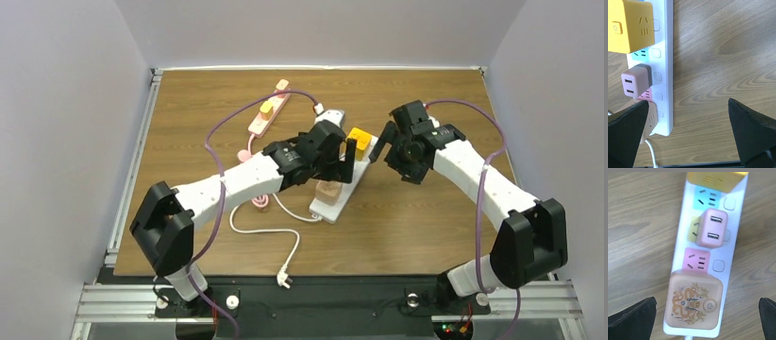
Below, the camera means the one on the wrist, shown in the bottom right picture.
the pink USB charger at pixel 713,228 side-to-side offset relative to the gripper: right: 4 mm
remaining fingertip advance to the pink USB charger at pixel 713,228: 90 mm
